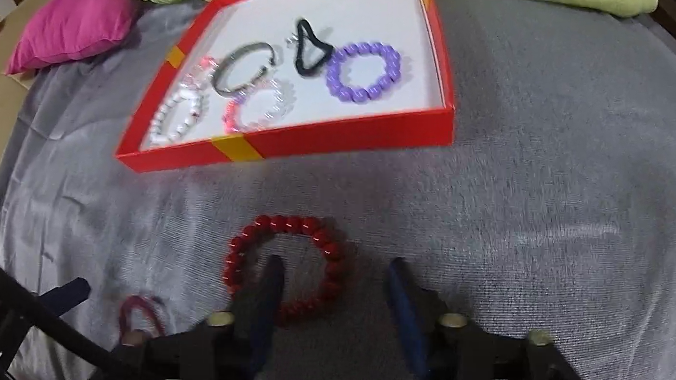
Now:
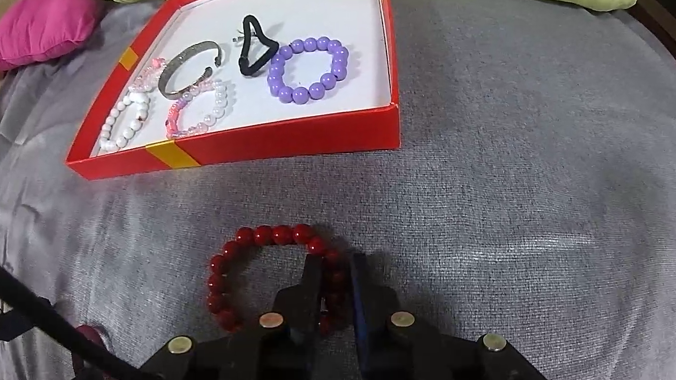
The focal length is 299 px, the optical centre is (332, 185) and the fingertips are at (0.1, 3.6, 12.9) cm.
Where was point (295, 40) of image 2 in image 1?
[349, 44]
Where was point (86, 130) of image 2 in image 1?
[135, 125]
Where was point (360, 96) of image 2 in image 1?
[414, 98]
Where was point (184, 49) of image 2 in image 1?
[235, 49]
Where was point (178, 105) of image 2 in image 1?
[235, 102]
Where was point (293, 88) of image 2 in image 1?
[352, 89]
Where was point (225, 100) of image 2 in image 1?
[284, 98]
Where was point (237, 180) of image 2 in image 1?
[302, 172]
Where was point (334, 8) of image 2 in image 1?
[380, 14]
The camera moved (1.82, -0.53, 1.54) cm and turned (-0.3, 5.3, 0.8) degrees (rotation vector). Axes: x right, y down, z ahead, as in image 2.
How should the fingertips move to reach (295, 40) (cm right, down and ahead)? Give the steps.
Same point in image 1: (349, 44)
Lens distortion: too large to triangulate
Estimated depth ~ 18.8 cm
Right of the camera ~ -2.6 cm
Down from the camera ~ -10.0 cm
From the fingertips = (right, down, depth) - fingertips = (-2.6, -10.0, 18.8) - (0.1, 3.6, 12.9) = (-2.7, -13.6, 5.9) cm
Would closing now pinch that exact spot? no
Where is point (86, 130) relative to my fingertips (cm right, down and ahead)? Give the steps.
Same point in image 1: (135, 125)
Lens distortion: too large to triangulate
Estimated depth ~ 20.0 cm
Right of the camera ~ -22.5 cm
Down from the camera ~ -5.0 cm
From the fingertips = (right, down, depth) - fingertips = (-22.5, -5.0, 20.0) - (0.1, 3.6, 12.9) = (-22.6, -8.6, 7.1) cm
Would closing now pinch that exact spot? no
